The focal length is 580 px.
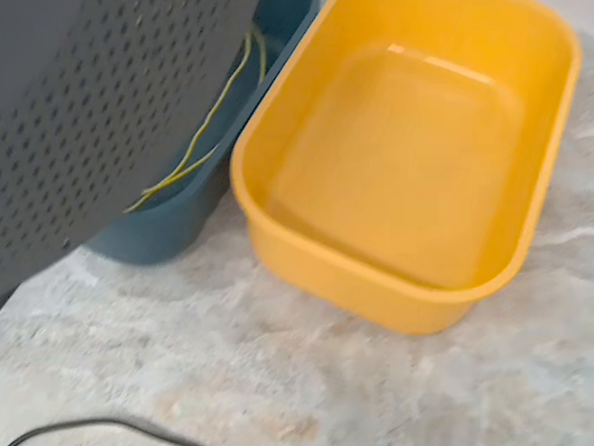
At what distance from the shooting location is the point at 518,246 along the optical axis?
306 mm

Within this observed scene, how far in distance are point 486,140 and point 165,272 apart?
243mm

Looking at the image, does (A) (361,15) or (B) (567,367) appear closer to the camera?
(B) (567,367)

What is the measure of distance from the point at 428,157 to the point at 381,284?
151 millimetres

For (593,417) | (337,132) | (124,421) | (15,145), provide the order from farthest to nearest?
(337,132)
(593,417)
(124,421)
(15,145)

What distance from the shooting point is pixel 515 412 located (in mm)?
328

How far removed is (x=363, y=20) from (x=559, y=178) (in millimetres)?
177

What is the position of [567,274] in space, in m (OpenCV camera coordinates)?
(0.167, 0.033, 0.380)

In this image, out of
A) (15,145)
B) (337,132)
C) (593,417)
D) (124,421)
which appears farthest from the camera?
(337,132)

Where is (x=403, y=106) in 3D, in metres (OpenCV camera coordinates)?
(0.076, -0.078, 0.444)

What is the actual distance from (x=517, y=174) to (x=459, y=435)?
6.48 inches

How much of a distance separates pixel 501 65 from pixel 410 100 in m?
0.069

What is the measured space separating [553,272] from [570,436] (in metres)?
0.098

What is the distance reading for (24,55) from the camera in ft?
0.427

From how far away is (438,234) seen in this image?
0.384 metres

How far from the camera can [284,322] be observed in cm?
34.5

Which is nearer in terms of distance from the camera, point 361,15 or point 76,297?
point 76,297

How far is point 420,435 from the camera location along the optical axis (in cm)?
31.6

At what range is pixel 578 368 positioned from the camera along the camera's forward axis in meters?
0.346

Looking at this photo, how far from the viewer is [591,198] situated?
1.363 ft

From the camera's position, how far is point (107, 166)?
168 mm

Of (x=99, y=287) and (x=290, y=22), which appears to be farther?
(x=290, y=22)

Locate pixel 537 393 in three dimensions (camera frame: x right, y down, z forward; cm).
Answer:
(13.3, 9.1, 33.5)
